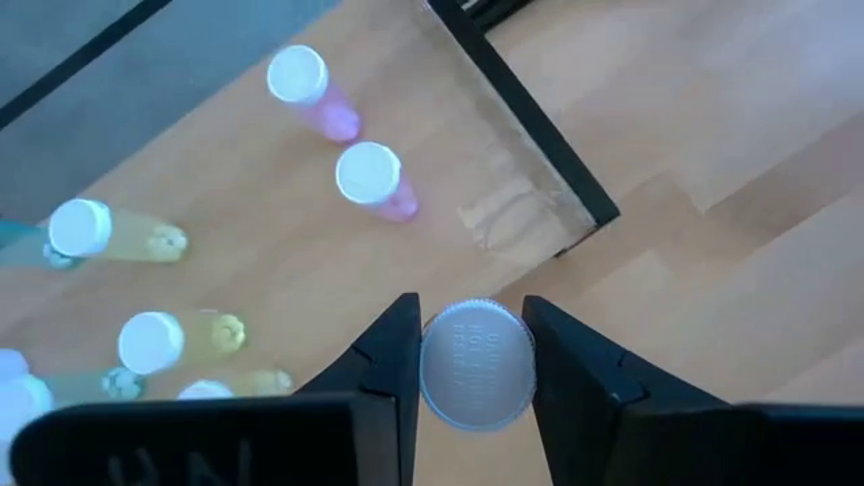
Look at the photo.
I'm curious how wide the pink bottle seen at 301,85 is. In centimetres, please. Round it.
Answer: 2 cm
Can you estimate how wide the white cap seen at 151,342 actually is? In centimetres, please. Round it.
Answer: 3 cm
